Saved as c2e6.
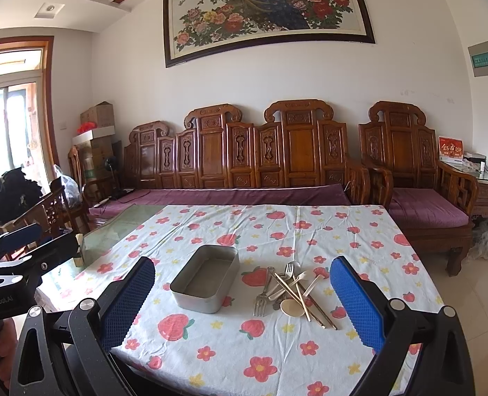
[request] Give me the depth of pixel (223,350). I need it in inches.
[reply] 13.2
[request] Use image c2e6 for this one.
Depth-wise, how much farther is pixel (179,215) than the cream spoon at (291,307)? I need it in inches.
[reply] 22.7
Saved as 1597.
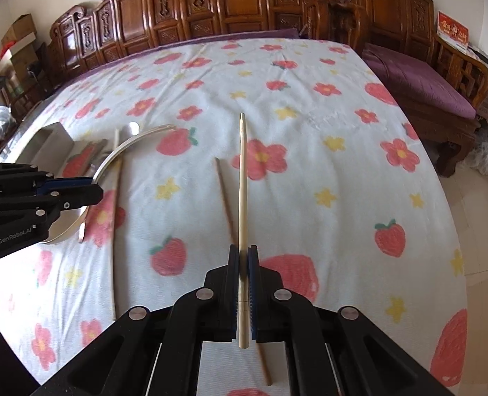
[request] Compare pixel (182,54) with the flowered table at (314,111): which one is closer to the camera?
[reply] flowered table at (314,111)
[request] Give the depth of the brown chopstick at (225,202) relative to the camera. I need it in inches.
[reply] 7.5
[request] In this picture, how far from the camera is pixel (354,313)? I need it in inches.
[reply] 2.5
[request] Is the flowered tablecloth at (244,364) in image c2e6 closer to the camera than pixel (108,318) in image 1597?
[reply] No
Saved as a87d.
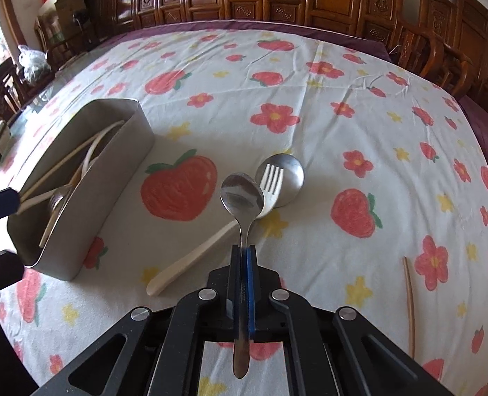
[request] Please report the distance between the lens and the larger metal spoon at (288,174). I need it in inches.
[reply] 7.0
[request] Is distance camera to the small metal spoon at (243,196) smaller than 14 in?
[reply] Yes
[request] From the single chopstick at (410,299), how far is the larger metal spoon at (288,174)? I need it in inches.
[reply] 6.4
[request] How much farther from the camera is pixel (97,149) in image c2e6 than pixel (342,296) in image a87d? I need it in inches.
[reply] 64.0
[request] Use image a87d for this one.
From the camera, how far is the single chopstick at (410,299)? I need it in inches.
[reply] 5.2
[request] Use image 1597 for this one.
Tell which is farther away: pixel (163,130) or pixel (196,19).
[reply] pixel (196,19)
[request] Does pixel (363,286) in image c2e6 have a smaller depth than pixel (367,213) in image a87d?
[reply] Yes
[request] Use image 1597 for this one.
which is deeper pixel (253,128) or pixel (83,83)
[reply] pixel (83,83)
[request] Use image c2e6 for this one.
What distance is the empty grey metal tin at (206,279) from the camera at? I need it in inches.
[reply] 21.6
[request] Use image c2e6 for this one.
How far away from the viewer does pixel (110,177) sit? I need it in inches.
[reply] 71.0
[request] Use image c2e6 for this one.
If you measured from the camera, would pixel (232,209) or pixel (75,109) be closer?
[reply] pixel (232,209)
